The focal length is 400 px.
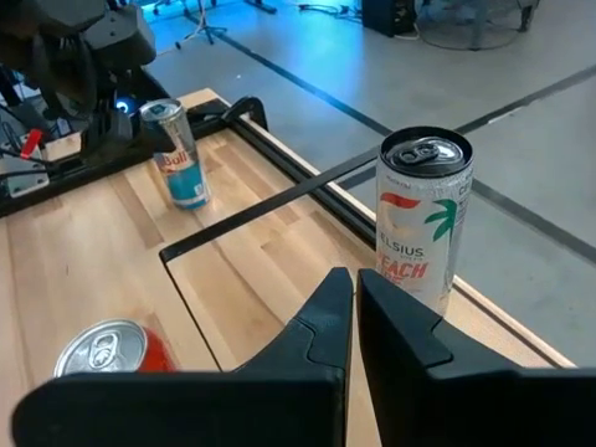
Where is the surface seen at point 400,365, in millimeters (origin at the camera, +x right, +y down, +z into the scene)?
(17, 24, 66)

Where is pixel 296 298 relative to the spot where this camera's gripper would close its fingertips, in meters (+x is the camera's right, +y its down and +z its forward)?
(-0.019, 0.059, 0.307)

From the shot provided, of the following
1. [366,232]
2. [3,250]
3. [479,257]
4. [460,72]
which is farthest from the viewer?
[460,72]

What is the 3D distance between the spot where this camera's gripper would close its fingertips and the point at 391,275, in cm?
17.5

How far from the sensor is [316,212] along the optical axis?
510 mm

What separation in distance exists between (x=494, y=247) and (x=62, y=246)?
1417mm

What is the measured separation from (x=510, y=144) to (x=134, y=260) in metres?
1.986

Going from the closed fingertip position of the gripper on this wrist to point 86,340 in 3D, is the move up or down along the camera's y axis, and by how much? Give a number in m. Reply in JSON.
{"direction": "down", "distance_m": 0.056}

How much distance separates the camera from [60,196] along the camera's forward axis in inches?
24.21

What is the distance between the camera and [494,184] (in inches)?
68.85

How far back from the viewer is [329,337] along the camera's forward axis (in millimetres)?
68

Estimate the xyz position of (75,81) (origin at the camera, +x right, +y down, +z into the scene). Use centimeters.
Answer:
(-19.9, -12.8, 37.2)

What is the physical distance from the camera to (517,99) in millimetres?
2261

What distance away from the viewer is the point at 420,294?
27.6 centimetres

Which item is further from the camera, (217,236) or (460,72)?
(460,72)

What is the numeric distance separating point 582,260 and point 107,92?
1.584 meters

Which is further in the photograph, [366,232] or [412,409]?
[366,232]

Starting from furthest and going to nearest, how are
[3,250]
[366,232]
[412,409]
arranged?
[3,250] > [366,232] > [412,409]

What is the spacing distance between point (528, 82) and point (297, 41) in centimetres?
189.9

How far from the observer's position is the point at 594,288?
129.2 centimetres

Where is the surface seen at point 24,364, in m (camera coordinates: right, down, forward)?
(-0.262, 0.135, 0.403)

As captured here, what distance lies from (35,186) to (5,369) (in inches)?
11.82

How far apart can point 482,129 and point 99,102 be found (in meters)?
2.097

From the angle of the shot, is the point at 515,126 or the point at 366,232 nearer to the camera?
the point at 366,232

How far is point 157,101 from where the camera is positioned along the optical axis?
493mm

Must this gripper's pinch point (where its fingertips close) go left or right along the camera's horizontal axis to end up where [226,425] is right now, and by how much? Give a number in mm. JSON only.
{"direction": "left", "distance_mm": 24}

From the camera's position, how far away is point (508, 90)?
235.8 cm
